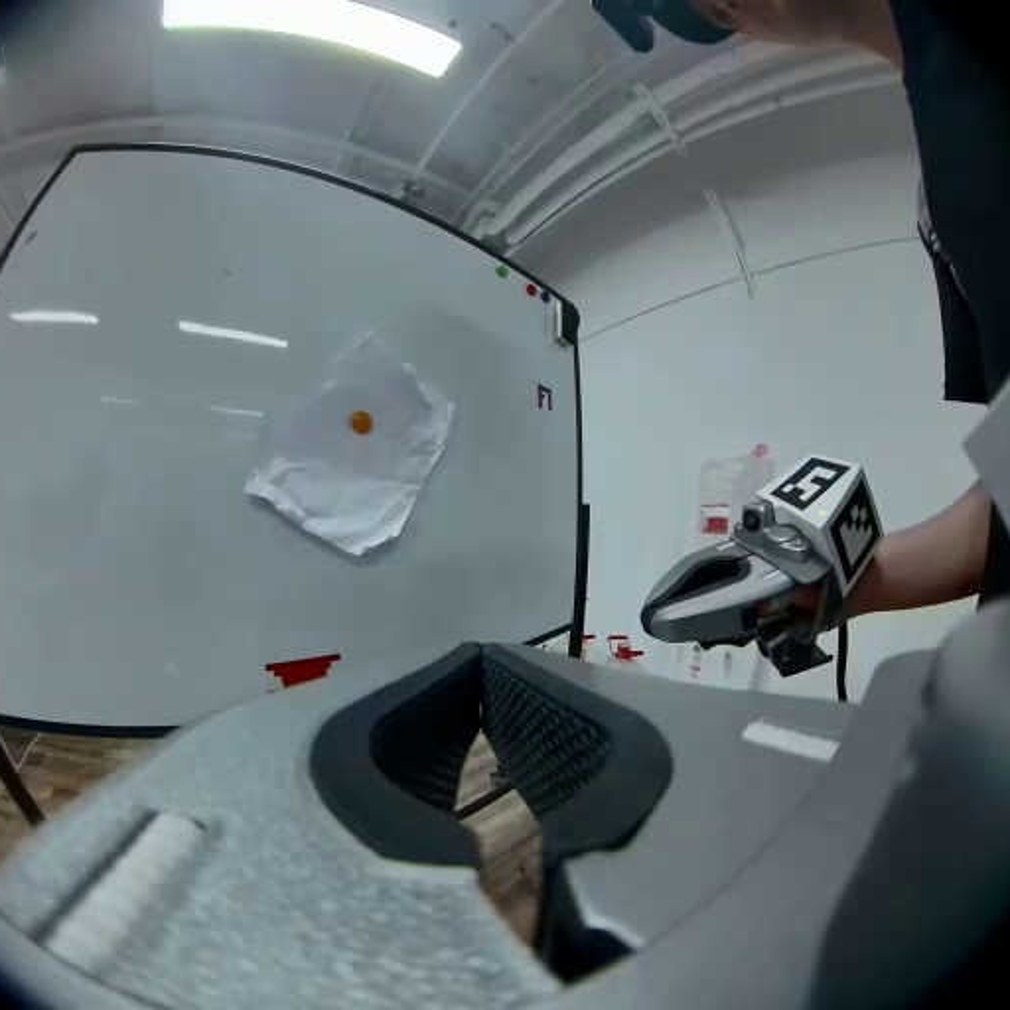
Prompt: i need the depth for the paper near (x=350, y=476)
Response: The distance from the camera to the paper near (x=350, y=476) is 39.7 cm.

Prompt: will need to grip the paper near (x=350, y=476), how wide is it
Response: The paper near (x=350, y=476) is approximately 21.9 cm in width.

